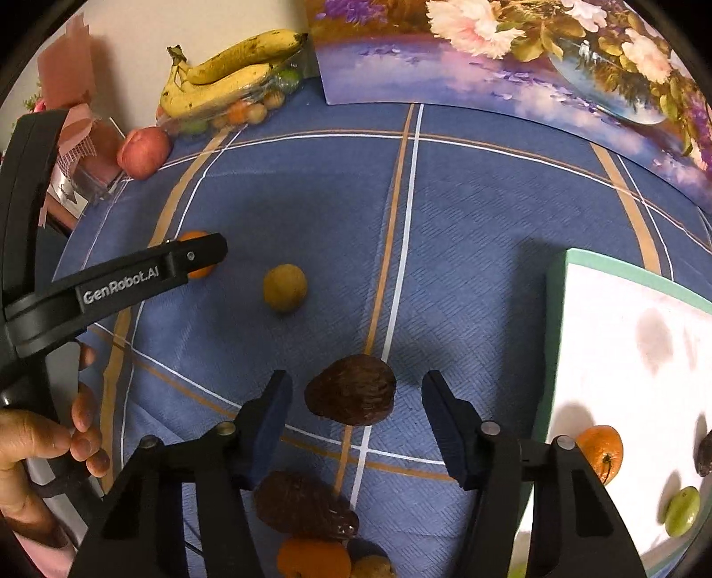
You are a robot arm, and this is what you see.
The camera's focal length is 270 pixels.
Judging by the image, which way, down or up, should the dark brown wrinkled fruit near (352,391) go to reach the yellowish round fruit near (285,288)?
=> Up.
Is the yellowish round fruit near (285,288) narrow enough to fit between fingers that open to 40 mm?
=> Yes.
